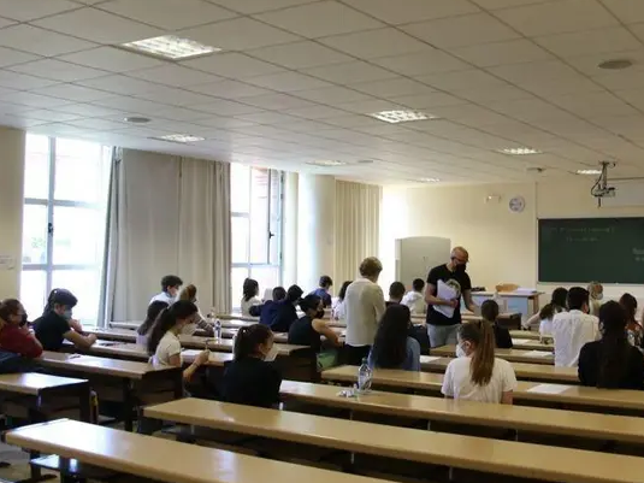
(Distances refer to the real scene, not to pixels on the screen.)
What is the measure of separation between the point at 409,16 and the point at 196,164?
25.0 feet

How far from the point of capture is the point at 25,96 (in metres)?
6.93

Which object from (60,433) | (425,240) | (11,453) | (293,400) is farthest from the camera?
(425,240)

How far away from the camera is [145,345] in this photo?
6.61 m

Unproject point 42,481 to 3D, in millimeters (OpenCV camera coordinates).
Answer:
(-1805, 1553, 5106)

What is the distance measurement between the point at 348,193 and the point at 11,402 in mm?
9607

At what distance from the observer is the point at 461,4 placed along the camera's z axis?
411cm

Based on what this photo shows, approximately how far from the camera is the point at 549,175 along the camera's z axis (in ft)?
41.8

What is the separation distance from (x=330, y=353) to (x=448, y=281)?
4.32ft

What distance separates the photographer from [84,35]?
16.3 feet

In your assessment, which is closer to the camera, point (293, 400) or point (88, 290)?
point (293, 400)

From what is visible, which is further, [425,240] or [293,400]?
[425,240]

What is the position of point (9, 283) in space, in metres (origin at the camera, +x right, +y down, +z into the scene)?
(-3.49, 0.46, 8.73)

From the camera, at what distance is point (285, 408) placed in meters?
4.85

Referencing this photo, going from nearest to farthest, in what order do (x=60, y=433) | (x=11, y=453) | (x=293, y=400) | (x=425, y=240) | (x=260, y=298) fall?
(x=60, y=433) → (x=293, y=400) → (x=11, y=453) → (x=260, y=298) → (x=425, y=240)

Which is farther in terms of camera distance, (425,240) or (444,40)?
(425,240)

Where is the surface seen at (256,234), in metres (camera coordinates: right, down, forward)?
(-1.13, -0.13, 13.23)

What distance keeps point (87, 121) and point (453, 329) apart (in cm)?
446

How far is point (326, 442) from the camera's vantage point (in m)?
3.23

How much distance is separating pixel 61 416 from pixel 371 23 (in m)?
3.47

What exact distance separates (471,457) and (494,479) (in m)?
0.55

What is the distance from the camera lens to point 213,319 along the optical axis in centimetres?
895

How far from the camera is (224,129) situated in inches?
338
